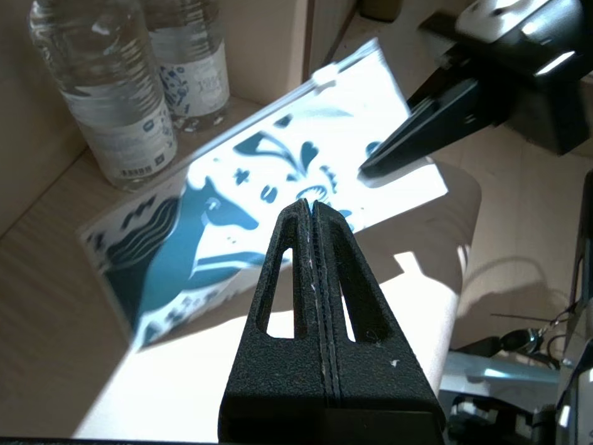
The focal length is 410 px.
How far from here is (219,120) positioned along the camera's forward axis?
392mm

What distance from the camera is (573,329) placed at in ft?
1.542

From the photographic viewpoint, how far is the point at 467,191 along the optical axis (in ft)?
1.230

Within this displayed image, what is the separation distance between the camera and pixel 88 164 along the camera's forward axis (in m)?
0.360

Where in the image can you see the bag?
(198, 230)

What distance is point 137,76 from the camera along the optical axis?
0.893ft

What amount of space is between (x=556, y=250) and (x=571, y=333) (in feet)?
3.000

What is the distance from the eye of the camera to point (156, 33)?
12.30 inches

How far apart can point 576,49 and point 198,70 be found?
0.856 ft

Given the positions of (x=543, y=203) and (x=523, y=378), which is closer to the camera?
(x=523, y=378)

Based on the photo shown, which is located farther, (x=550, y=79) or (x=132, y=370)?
(x=132, y=370)

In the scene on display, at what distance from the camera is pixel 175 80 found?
13.50 inches

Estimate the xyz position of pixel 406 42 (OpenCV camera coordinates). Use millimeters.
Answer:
(497, -814, 1887)

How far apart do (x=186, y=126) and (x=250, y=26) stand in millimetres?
105

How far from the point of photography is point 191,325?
283 mm

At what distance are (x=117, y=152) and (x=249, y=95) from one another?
0.153 metres

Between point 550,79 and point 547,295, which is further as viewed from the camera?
point 547,295

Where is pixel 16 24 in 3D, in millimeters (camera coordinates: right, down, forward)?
(-194, -137, 273)
